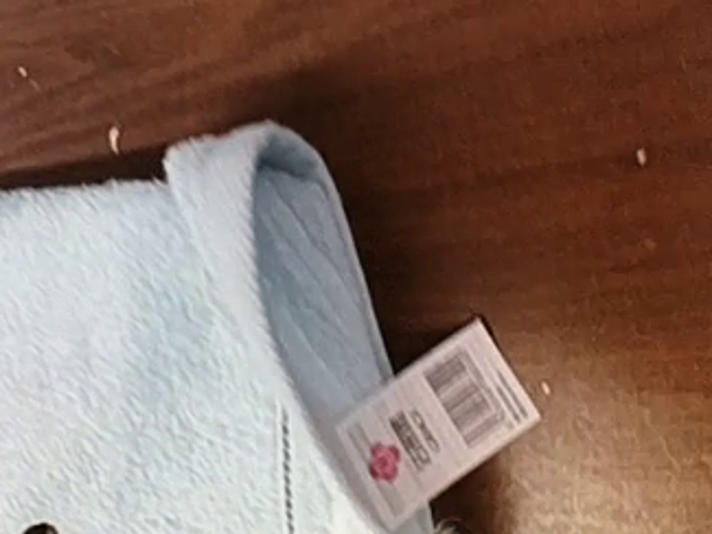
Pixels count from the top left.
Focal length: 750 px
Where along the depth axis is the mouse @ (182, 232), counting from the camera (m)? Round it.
I don't see the mouse anywhere in the frame.
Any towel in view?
yes
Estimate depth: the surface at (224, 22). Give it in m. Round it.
0.20 m
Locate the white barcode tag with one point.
(439, 419)
